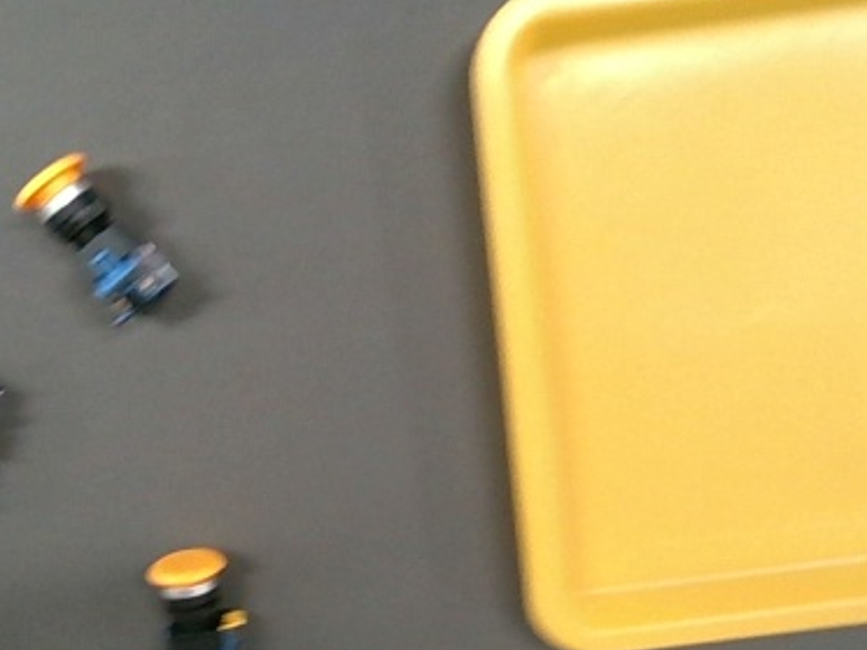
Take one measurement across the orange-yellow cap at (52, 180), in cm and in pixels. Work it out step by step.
Real span: about 3.9 cm
Edges: (18, 206), (83, 157)
Apparent span = sqrt((83 - 18)^2 + (206 - 157)^2) = 81 px
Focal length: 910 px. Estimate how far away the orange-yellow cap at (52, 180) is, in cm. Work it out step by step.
Depth = focal length * real span / apparent span = 910 * 3.9 / 81 = 43.8 cm
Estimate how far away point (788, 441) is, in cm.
48.2
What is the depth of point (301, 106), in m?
0.447
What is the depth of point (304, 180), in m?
0.456
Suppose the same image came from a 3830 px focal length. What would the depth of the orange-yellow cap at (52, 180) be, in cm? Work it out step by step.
Depth = focal length * real span / apparent span = 3830 * 3.9 / 81 = 184.4 cm
